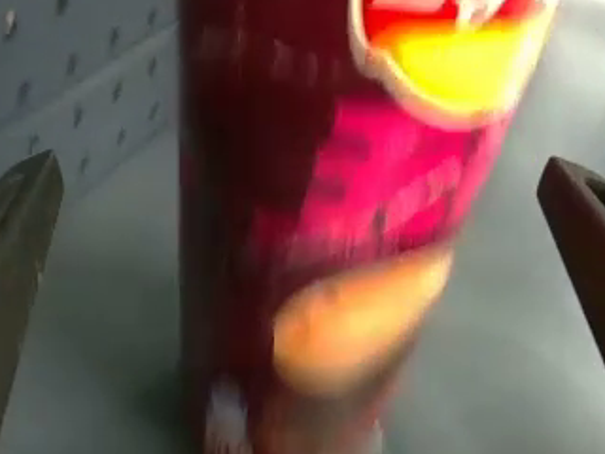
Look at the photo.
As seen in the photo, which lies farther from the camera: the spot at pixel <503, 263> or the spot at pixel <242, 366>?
The spot at pixel <503, 263>.

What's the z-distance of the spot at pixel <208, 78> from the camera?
10.1 cm.

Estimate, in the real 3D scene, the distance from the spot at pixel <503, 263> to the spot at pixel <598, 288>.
15.1 cm.

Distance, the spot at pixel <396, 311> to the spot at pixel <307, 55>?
6.4 cm.

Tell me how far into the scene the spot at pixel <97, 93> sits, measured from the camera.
25.1 cm.

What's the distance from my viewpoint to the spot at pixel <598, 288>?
11.3 cm.

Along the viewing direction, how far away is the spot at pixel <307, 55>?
9.1 cm.

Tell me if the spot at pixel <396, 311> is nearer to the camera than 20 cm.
Yes.

